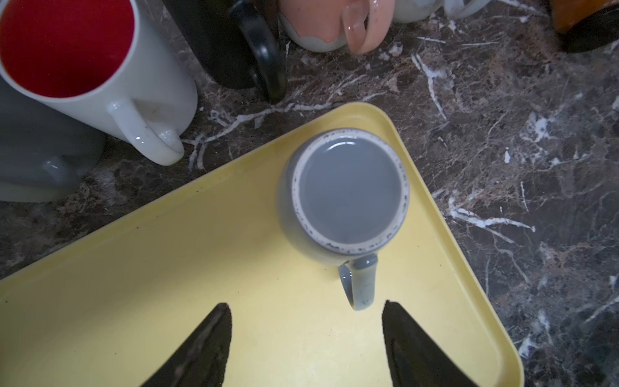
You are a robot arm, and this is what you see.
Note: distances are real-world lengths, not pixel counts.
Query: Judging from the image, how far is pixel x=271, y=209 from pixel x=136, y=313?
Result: 137 mm.
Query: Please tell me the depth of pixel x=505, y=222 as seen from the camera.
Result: 203 mm.
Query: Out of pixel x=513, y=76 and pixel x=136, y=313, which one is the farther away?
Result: Pixel x=513, y=76.
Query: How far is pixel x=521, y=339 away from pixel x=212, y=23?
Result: 340 mm.
